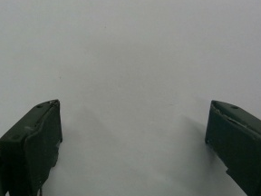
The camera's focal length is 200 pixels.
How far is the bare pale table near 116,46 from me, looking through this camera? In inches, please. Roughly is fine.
5 inches
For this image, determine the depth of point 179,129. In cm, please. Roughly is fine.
11 centimetres
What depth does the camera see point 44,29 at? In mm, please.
141 millimetres
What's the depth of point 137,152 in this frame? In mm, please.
104 millimetres
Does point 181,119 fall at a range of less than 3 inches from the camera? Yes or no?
no
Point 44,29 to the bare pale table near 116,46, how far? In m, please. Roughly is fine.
0.06 metres
